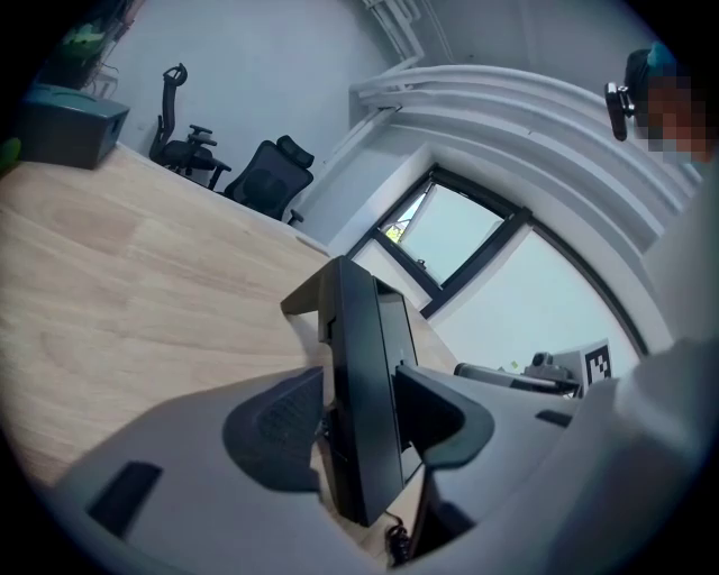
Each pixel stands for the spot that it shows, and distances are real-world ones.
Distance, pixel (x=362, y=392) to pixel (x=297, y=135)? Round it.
2.25 meters
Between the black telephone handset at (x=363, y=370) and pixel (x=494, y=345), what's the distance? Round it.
1.20 meters
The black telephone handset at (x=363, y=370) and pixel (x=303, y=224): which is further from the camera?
pixel (x=303, y=224)
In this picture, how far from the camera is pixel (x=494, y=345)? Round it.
0.88 meters
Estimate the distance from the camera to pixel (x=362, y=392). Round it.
0.09 meters
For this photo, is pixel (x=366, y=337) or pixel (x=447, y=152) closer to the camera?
pixel (x=366, y=337)
